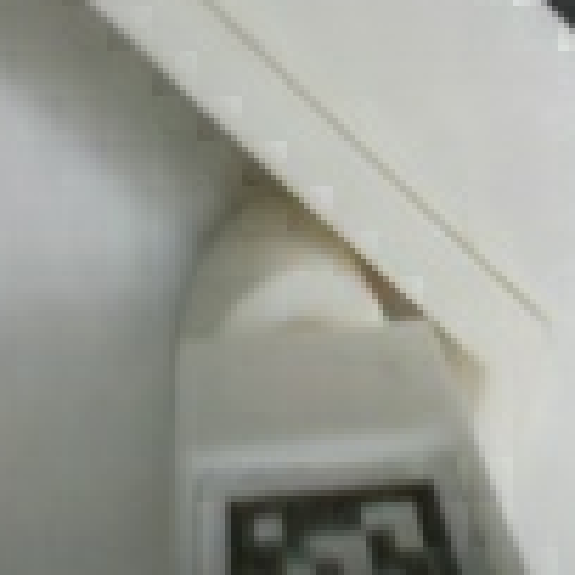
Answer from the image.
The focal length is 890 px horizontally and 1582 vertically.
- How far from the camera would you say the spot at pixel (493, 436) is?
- I'd say 4.7 in.
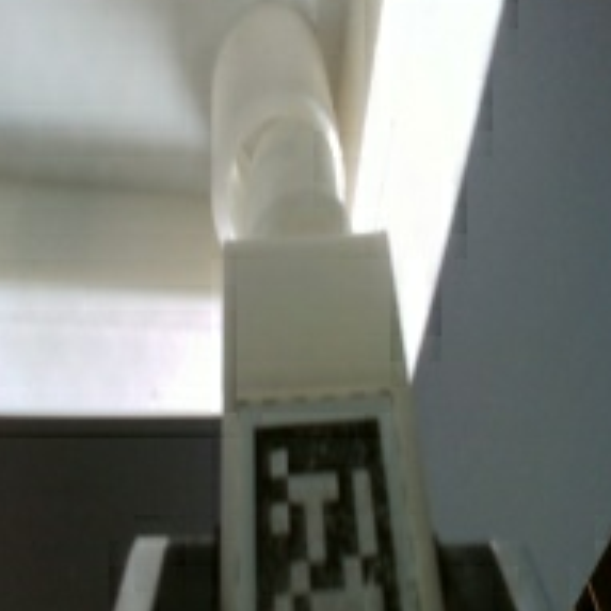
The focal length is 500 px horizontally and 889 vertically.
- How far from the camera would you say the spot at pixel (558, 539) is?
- I'd say 10.2 in.
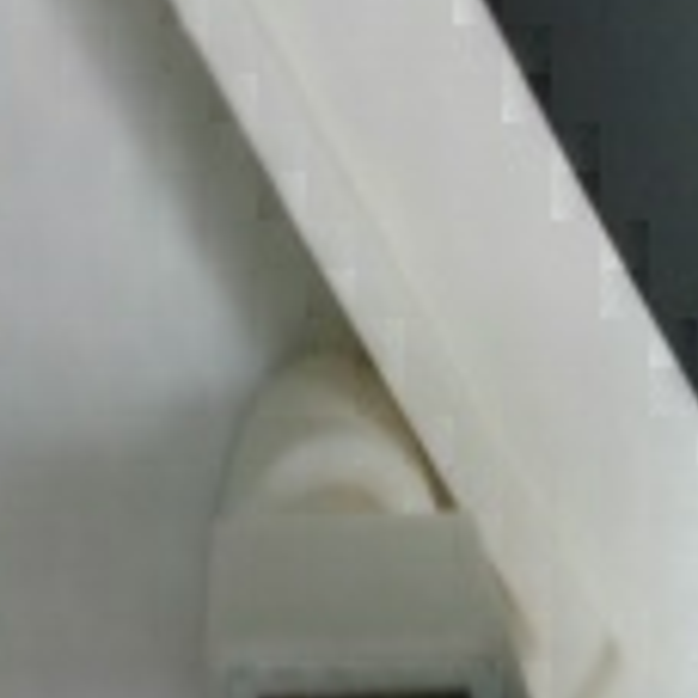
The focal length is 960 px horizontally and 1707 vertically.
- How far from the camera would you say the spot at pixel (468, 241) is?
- I'd say 4.6 in.
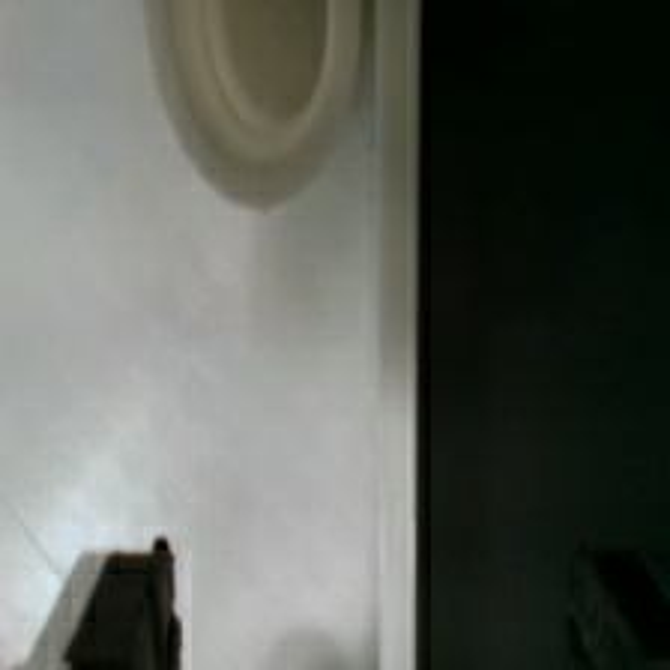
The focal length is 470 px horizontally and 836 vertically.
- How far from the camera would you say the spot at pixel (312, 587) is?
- I'd say 5.2 in.
